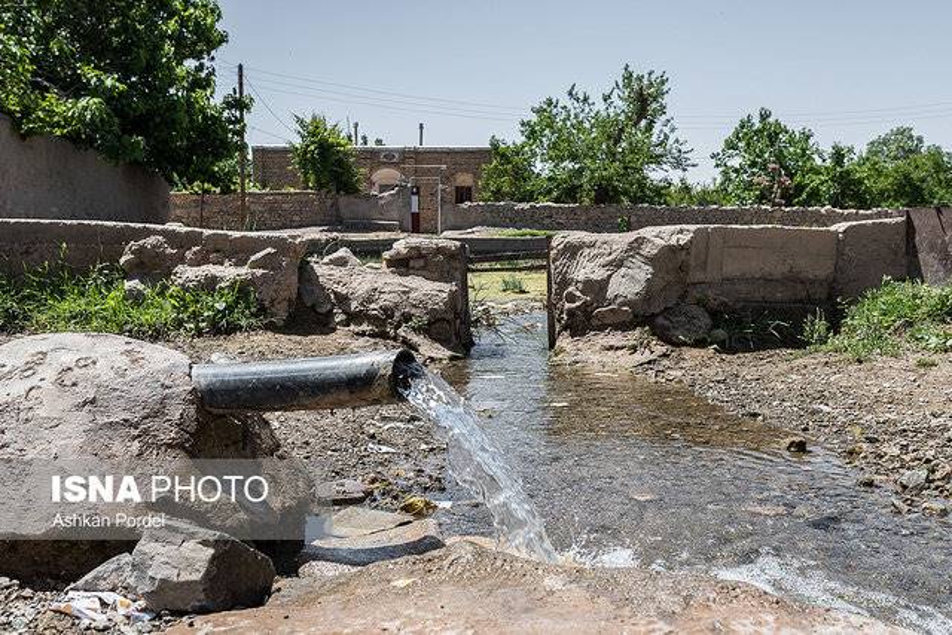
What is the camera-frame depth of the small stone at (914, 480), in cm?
476.2
